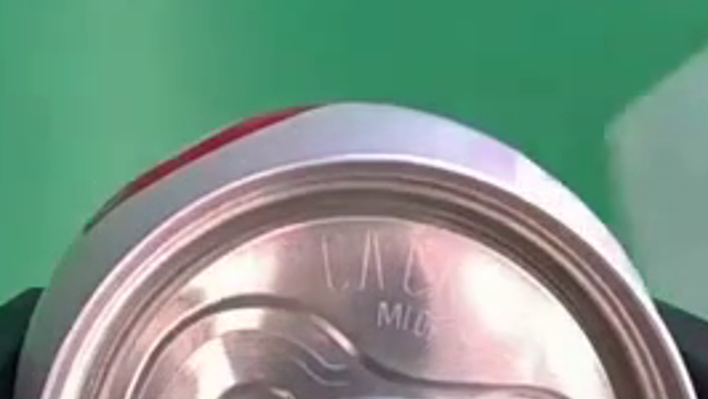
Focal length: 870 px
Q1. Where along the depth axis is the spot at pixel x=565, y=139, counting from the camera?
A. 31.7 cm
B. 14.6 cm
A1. A

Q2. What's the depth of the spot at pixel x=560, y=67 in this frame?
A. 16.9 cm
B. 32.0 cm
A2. B

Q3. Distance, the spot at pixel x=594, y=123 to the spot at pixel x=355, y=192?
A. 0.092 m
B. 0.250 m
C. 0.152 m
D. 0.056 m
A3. B

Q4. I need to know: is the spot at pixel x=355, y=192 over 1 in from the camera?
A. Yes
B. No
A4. A

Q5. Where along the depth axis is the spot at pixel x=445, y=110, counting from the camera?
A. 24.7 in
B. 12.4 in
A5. B

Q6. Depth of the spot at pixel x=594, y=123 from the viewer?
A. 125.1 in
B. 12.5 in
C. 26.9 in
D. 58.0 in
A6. B

